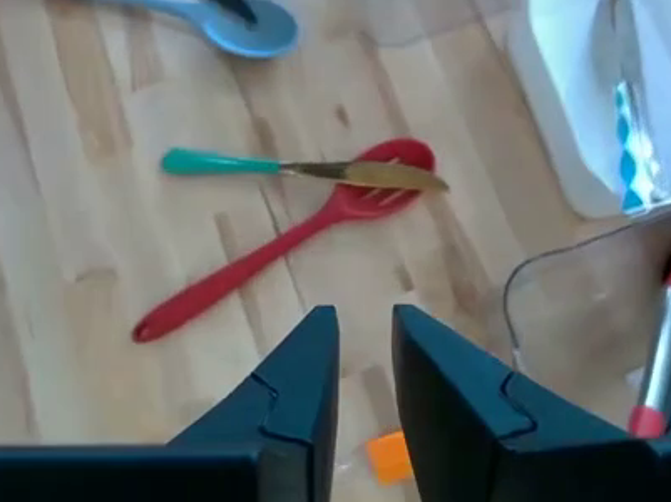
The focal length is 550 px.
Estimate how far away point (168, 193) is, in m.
0.448
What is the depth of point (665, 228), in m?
0.425
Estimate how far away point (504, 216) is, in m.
0.433
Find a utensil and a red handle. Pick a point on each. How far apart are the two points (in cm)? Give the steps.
Utensil: pixel (263, 40), depth ≈ 45.4 cm
Red handle: pixel (221, 283), depth ≈ 41.9 cm
Difference across the image ≈ 20.1 cm
Depth difference = 45.4 − 41.9 = 3.5 cm
Total distance = √(difference across the image² + depth difference²) = √(20.1² + 3.5²) = 20.4 cm
